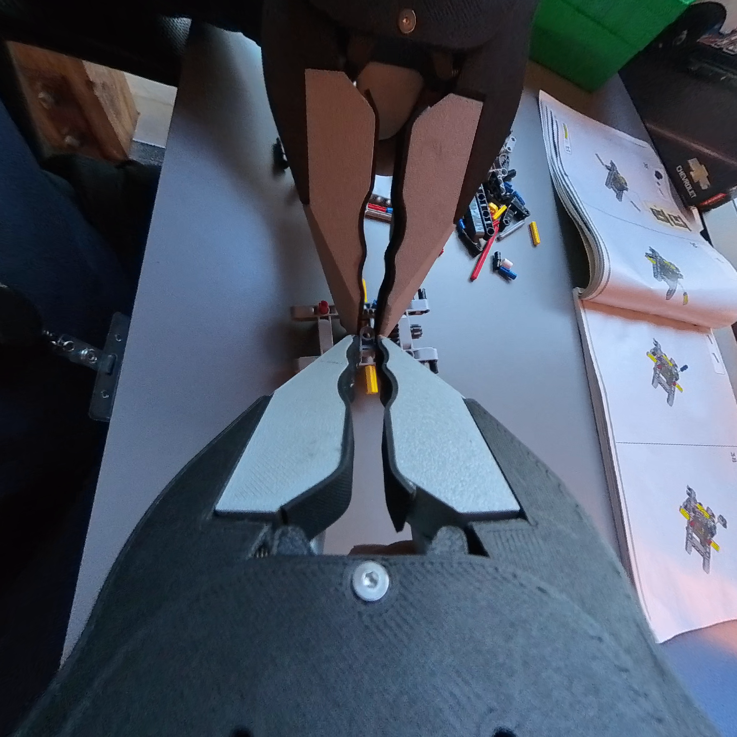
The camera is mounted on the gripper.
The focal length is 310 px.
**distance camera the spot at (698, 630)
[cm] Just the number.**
23.2

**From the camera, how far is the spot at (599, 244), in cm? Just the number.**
26.7

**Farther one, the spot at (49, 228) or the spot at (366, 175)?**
spot at (49, 228)

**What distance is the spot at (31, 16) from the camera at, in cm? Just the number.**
20.0

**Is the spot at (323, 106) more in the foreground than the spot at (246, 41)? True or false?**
true

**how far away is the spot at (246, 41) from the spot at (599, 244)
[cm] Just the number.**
33.0

